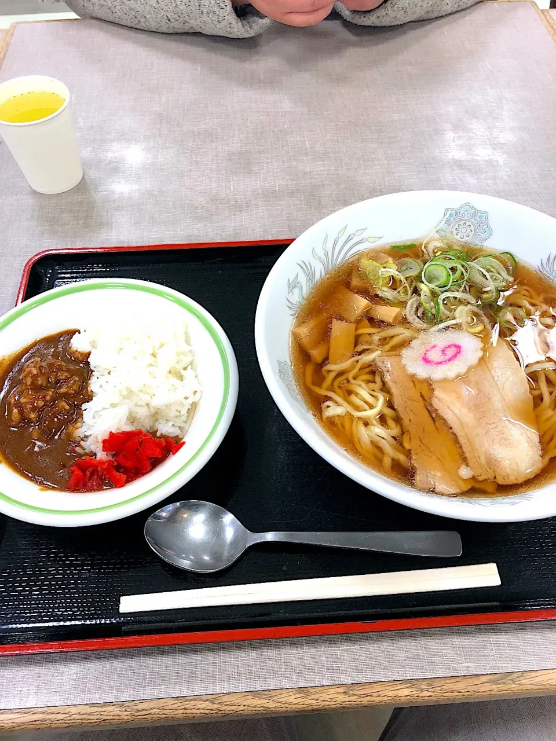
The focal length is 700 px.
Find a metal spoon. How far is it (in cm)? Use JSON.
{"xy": [229, 537], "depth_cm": 38.5}
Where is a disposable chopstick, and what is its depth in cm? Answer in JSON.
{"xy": [318, 590], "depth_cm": 36.9}
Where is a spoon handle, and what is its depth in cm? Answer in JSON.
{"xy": [376, 542], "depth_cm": 37.9}
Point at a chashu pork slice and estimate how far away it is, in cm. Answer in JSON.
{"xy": [493, 418], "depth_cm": 41.0}
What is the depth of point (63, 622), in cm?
36.3
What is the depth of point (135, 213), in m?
0.57
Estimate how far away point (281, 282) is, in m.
0.42
